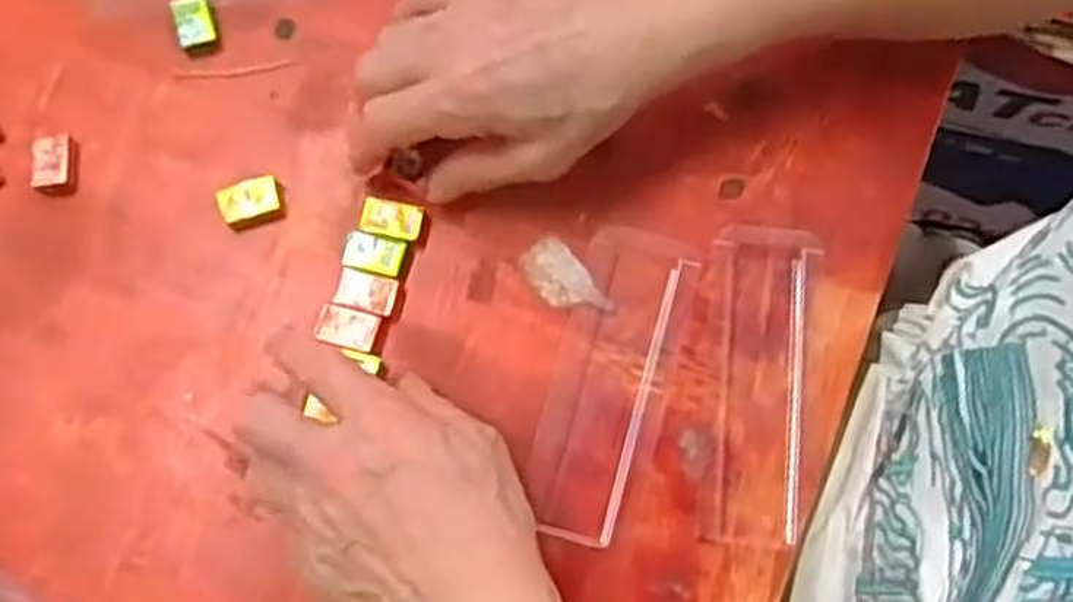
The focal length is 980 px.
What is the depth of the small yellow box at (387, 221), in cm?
42.9
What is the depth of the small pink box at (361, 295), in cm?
42.1
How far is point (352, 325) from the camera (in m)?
0.410
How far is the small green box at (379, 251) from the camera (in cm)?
42.5
